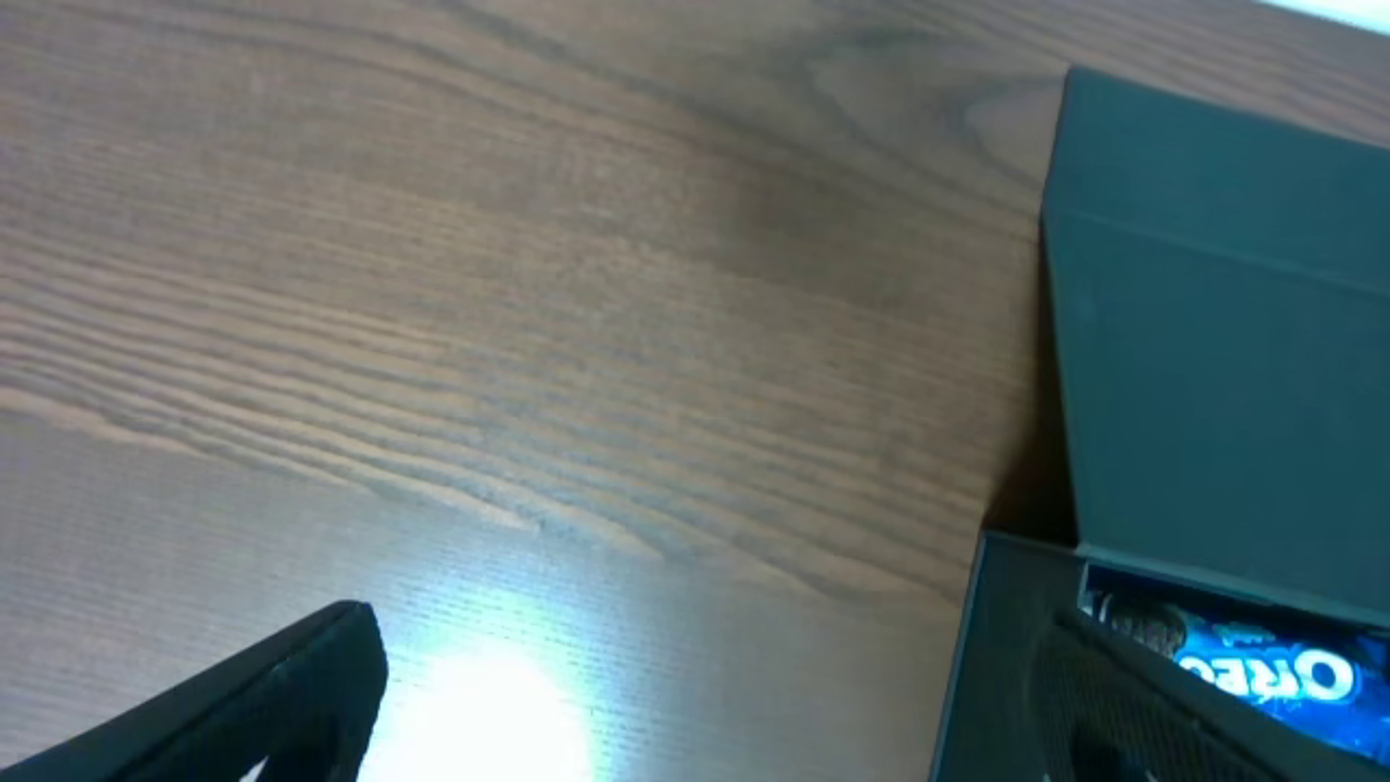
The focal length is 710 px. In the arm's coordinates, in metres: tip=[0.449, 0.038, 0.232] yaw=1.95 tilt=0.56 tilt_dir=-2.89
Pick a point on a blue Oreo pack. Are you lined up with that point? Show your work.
Blue Oreo pack: pixel (1306, 670)
Spot straight below the gripper: (656, 511)
Gap right in the picture ≈ 0.285 m
Gap up in the picture ≈ -0.064 m
Picture right, in the arm's axes = (cos(yaw), sin(yaw)) = (cos(1.95), sin(1.95)) = (-0.370, 0.929)
Picture up, in the arm's axes = (-sin(yaw), cos(yaw)) = (-0.929, -0.370)
Move = gap right × picture right + gap up × picture up = 0.285 × (-0.370, 0.929) + (-0.064) × (-0.929, -0.370) = (-0.046, 0.288) m
New position = tip + move = (0.449, 0.038) + (-0.046, 0.288) = (0.403, 0.326) m
Length of the move = √((-0.046)² + 0.288²) = 0.292 m
Lined up (within 0.02 m)? 0.292 ≥ 0.02, so no
